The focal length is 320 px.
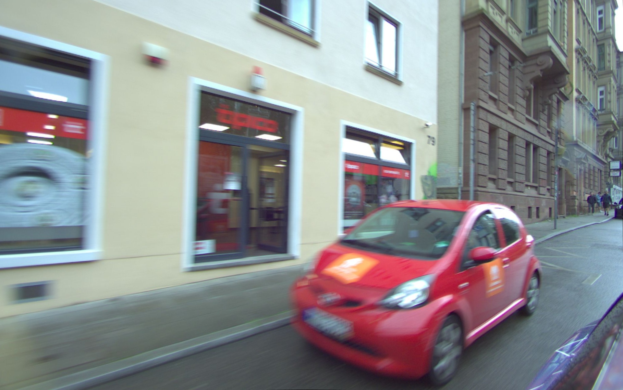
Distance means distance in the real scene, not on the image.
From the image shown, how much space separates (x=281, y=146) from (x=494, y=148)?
11007 millimetres

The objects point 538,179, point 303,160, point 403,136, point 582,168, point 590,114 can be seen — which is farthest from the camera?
point 590,114

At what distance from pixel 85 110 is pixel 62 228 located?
4.81 feet

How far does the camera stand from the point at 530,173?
53.5 feet

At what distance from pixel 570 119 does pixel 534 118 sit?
32.1 ft

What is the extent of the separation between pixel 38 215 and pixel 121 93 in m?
1.80

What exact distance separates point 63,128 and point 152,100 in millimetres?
1157

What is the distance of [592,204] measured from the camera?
24882mm

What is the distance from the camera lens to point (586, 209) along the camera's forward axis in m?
23.7

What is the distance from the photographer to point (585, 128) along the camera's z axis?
80.3 feet

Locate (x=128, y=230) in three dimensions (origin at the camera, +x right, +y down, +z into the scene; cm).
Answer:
(-247, 52, 444)

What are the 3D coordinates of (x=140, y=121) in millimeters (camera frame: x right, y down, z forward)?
(-2358, -957, 4565)

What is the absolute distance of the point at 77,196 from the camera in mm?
4134

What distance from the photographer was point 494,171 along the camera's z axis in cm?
1340

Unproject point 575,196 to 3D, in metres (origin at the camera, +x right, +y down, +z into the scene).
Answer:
(18.62, 0.32, 22.34)

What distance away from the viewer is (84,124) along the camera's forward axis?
418cm

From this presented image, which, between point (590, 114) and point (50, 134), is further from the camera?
point (590, 114)

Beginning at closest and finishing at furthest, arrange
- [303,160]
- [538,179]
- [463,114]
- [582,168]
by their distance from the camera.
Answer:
[303,160] < [463,114] < [538,179] < [582,168]

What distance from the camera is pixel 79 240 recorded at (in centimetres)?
432

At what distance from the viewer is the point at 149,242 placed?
463cm

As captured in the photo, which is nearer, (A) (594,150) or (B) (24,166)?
(B) (24,166)

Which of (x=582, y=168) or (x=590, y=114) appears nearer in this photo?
(x=582, y=168)

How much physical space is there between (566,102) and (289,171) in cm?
2567
